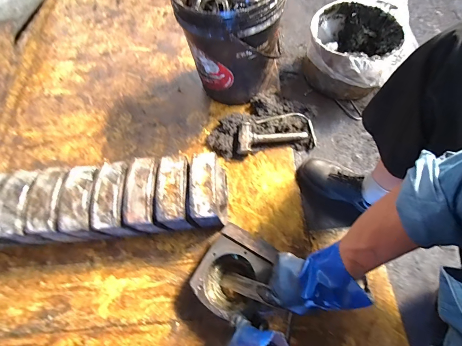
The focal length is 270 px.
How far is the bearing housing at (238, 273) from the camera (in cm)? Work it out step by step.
Edge pixels: (264, 241), (217, 316)
True span: about 22.3 cm
Apparent span = sqrt((264 - 217)^2 + (316 - 241)^2) = 89 px
Depth = focal length * true span / apparent span = 270 * 22.3 / 89 = 67.7 cm
